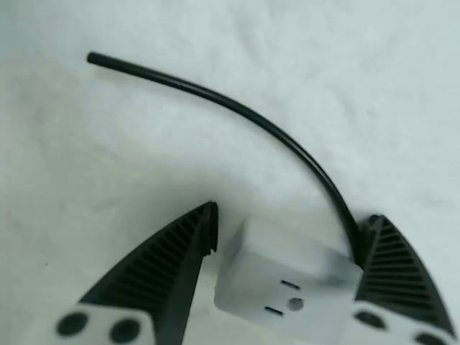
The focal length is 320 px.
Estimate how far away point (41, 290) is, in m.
0.14
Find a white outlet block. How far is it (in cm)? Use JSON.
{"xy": [274, 265], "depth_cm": 10.5}
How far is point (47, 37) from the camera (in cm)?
10.5
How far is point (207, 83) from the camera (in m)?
0.11
